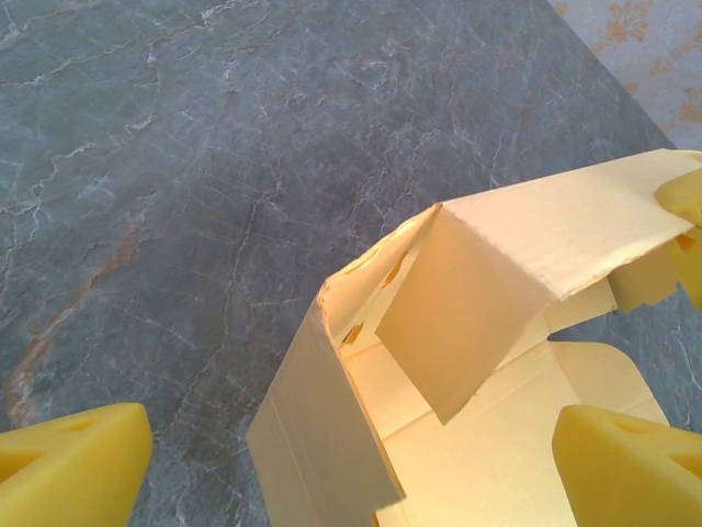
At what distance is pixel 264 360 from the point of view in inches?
7.13

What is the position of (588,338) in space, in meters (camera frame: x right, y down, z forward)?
(0.164, 0.050, 0.290)

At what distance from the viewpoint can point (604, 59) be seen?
1.813 ft

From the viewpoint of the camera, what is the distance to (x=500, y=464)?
21.0cm

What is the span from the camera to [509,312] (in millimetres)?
98

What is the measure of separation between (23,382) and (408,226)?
135 mm

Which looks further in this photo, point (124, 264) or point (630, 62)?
point (630, 62)

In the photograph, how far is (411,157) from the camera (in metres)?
0.28

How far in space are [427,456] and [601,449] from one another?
0.422 feet

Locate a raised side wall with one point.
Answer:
[318,439]

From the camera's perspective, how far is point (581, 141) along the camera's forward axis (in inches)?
16.30

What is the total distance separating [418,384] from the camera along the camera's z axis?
120 mm

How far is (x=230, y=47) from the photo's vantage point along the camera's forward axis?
9.70 inches

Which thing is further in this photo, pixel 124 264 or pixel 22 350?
pixel 124 264

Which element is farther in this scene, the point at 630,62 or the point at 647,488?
the point at 630,62

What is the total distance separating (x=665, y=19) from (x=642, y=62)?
47mm

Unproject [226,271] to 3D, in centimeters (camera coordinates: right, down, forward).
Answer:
(-5.2, 0.3, 18.9)
